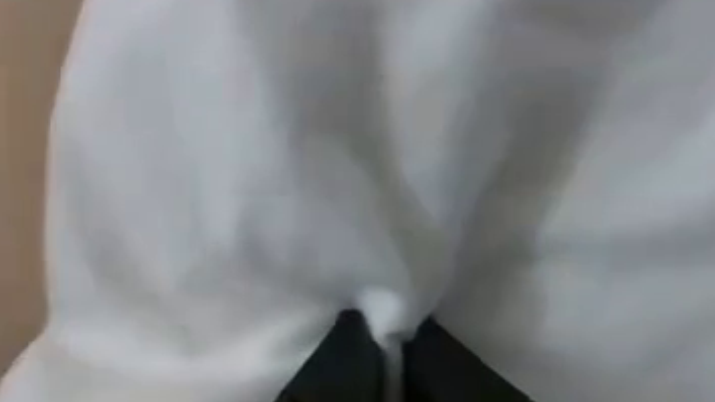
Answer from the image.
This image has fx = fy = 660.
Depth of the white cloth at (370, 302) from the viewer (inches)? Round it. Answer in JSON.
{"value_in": 4}
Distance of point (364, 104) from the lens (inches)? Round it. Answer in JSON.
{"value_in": 4}
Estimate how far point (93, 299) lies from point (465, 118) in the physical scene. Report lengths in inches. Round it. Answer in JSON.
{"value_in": 3}
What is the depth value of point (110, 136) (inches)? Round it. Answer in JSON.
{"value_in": 4}
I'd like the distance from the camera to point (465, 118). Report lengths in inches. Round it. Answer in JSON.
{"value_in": 4}
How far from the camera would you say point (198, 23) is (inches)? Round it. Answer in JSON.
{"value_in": 4}
